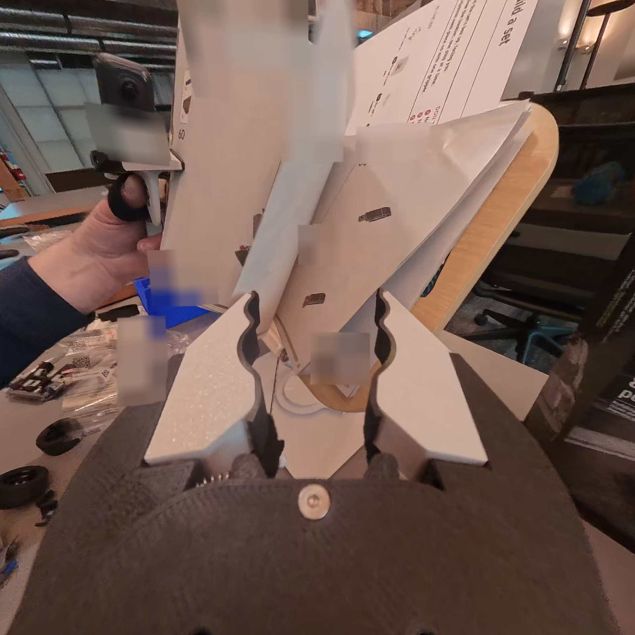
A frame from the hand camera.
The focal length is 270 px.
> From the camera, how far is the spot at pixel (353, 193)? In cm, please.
20.8 centimeters
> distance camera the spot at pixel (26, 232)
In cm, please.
132.1 centimeters
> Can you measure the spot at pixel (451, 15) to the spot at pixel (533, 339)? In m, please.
1.423 meters
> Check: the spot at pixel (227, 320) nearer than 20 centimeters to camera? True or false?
true
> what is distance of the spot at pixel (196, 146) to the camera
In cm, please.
18.8 centimeters
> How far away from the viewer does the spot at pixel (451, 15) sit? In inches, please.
9.3 inches
